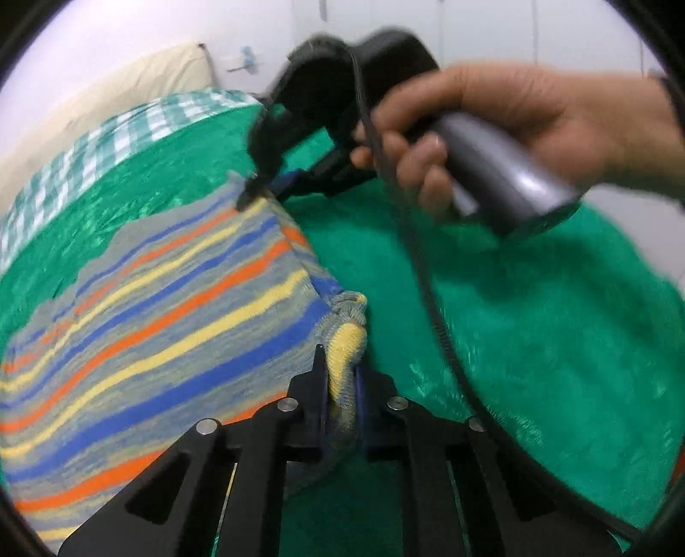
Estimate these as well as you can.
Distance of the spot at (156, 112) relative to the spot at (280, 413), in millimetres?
Approximately 1419 mm.
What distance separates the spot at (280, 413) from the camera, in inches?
2.8 in.
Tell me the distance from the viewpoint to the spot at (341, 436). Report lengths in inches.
Maybe 3.5 in.
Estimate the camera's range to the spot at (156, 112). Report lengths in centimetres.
81.7 cm, roughly.
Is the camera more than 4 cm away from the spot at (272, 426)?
yes
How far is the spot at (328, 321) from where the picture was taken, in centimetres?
About 12.0 cm from the camera.
